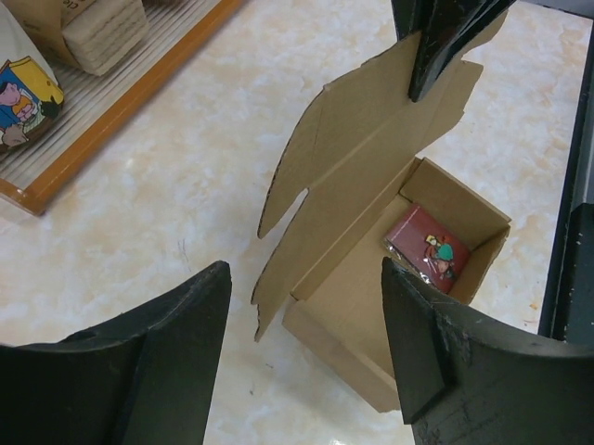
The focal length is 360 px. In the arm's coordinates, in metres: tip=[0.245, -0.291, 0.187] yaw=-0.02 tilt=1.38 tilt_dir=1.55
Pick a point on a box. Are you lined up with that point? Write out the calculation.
Box: at (357, 138)
Spot straight below the gripper: (307, 333)
Error right in the picture ~ 0.025 m
Error up in the picture ~ 0.058 m
Picture right, in the arm's axes = (cos(yaw), sin(yaw)) = (cos(-0.02), sin(-0.02)) = (1.000, -0.020)
Picture up, in the arm's axes = (-sin(yaw), cos(yaw)) = (0.020, 1.000)
Move = error right * picture right + error up * picture up = 0.025 * (1.000, -0.020) + 0.058 * (0.020, 1.000) = (0.026, 0.058) m
Goal = tip + move = (0.245, -0.291) + (0.026, 0.058) = (0.271, -0.233) m
Length of the move = sqrt(0.026**2 + 0.058**2) = 0.064 m
Lined up (within 0.02 m)? 0.064 >= 0.02, so no
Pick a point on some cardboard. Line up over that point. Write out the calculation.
Cardboard: at (42, 19)
Spot straight below the gripper: (307, 333)
Error right in the picture ~ -0.268 m
Error up in the picture ~ 0.303 m
Picture right, in the arm's axes = (cos(yaw), sin(yaw)) = (cos(-0.02), sin(-0.02)) = (1.000, -0.020)
Picture up, in the arm's axes = (-sin(yaw), cos(yaw)) = (0.020, 1.000)
Move = error right * picture right + error up * picture up = -0.268 * (1.000, -0.020) + 0.303 * (0.020, 1.000) = (-0.262, 0.308) m
Goal = tip + move = (0.245, -0.291) + (-0.262, 0.308) = (-0.017, 0.017) m
Length of the move = sqrt((-0.262)**2 + 0.308**2) = 0.404 m
Already lined up (within 0.02 m)? 0.404 >= 0.02, so no
